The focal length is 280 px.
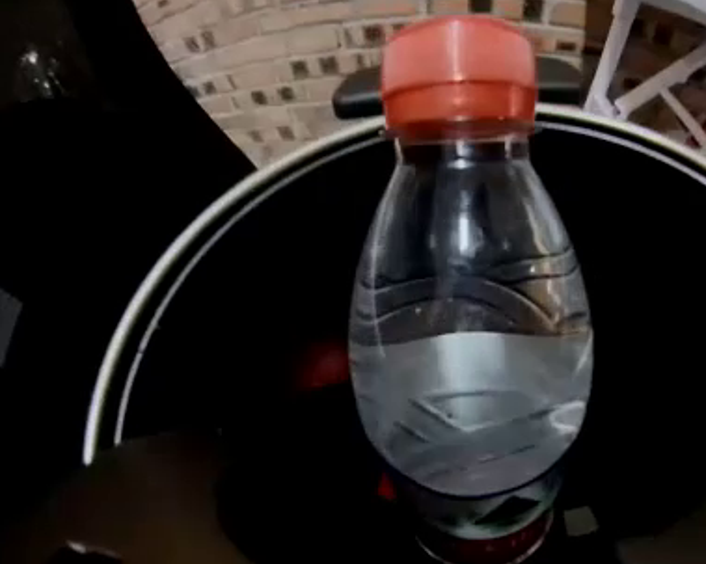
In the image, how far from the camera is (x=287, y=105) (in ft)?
2.19

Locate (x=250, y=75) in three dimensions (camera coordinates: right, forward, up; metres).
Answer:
(-0.288, 0.611, 0.480)

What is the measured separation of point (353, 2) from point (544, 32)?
0.38 metres

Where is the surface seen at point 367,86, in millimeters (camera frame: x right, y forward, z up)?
(2, 220, 172)

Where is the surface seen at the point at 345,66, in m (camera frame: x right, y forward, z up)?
(-0.051, 0.529, 0.463)

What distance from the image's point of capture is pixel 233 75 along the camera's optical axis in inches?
24.43

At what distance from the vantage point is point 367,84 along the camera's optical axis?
8.72 inches

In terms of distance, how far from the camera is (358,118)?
23.5 cm

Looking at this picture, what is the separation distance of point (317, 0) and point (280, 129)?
36.5 centimetres

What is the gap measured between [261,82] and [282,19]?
17.6cm

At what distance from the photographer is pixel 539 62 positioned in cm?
17.6

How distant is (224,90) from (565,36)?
0.82 metres

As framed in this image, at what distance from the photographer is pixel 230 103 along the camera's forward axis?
702 mm

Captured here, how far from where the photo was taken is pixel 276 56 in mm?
550

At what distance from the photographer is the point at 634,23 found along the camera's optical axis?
20.1 cm

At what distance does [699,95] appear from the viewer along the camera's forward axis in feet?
0.70
